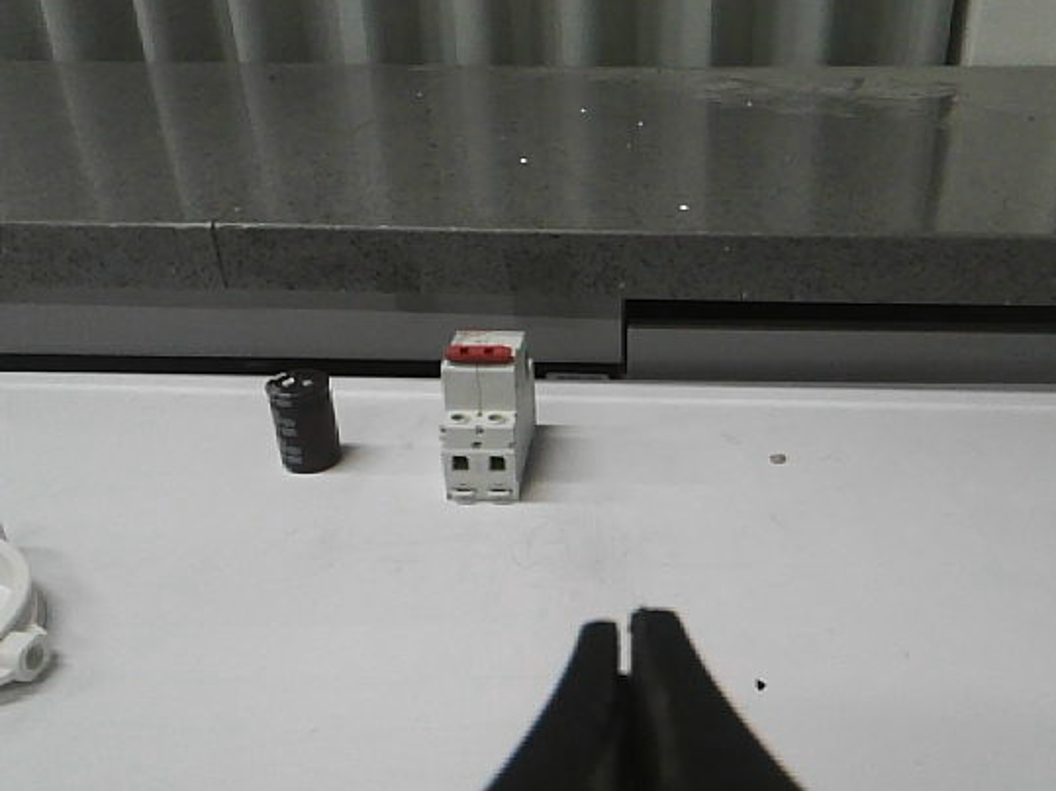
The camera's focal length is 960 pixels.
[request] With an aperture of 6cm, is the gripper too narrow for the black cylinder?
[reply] No.
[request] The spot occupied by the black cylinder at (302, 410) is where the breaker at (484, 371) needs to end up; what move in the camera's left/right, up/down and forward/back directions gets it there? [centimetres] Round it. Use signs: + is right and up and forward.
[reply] (-9, -2, 3)
